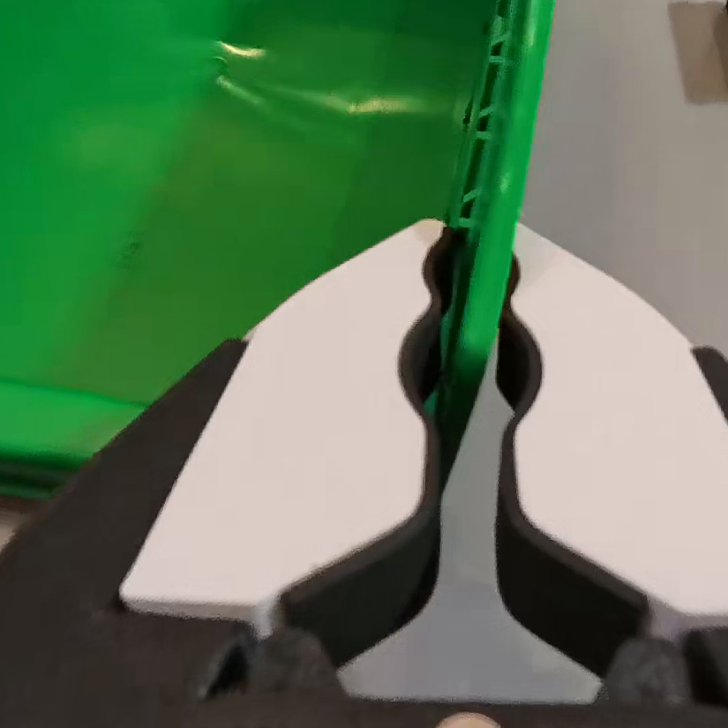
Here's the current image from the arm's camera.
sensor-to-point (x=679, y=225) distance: 0.22 metres
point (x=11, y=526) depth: 0.20 metres
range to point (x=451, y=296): 0.13 metres
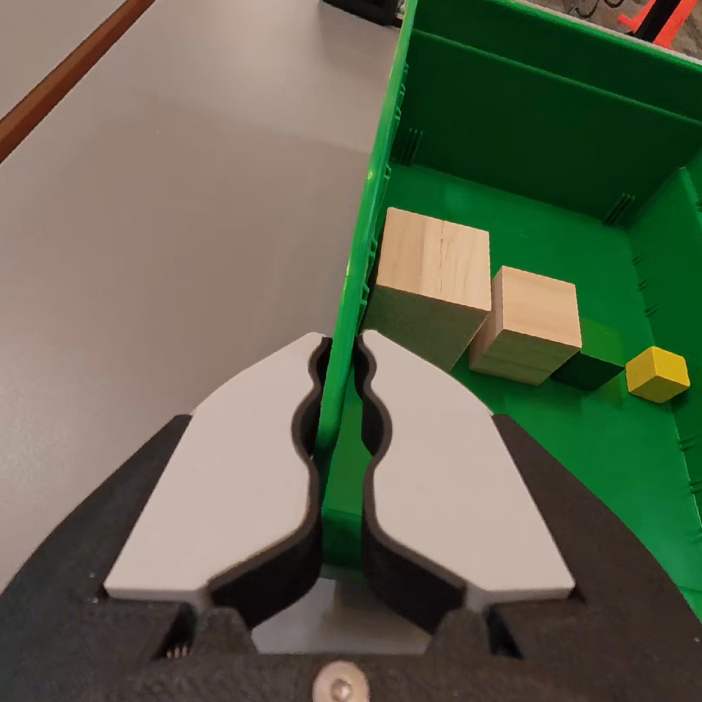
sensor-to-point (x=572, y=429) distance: 0.24 metres
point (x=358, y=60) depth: 0.41 metres
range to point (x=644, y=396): 0.26 metres
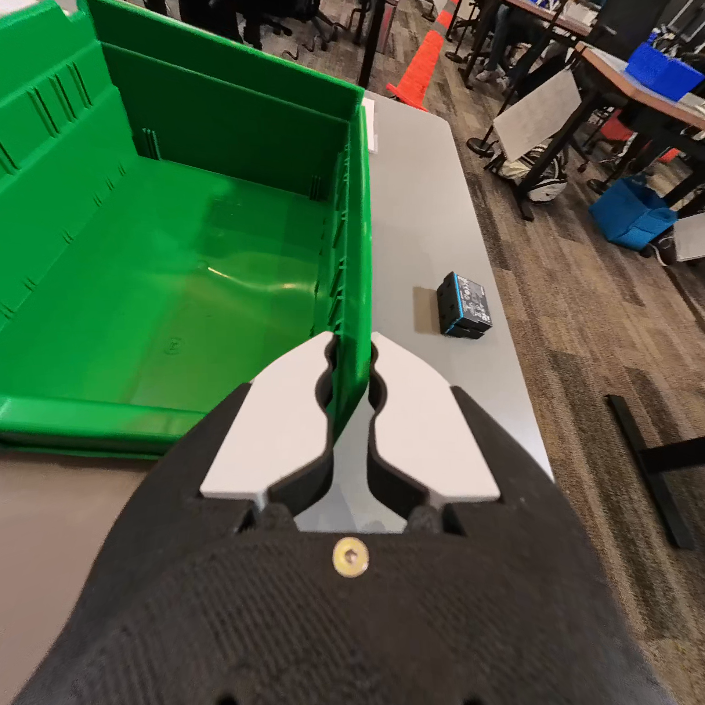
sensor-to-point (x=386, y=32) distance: 3.03 metres
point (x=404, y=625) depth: 0.04 metres
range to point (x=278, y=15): 1.49 metres
